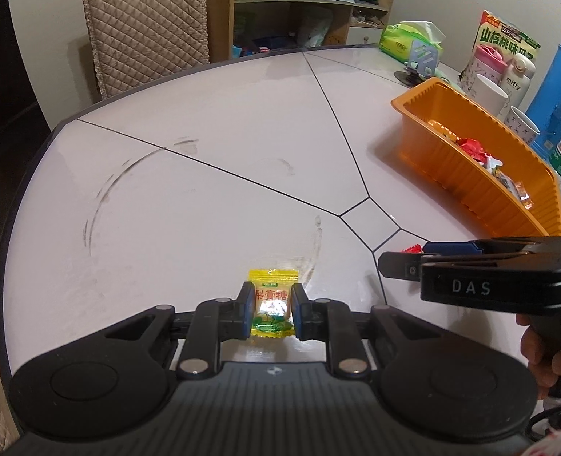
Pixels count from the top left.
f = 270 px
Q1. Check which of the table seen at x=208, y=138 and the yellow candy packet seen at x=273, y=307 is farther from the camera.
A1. The table, I'd say.

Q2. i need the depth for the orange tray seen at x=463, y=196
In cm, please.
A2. About 26.4 centimetres.

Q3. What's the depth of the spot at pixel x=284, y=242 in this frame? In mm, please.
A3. It's roughly 225 millimetres from the lens.

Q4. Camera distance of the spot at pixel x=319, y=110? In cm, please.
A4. About 34.2 centimetres.

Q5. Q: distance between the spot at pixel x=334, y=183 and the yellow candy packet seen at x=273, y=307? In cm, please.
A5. Approximately 16.0 centimetres.

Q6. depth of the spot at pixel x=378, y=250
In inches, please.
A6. Its depth is about 9.1 inches.

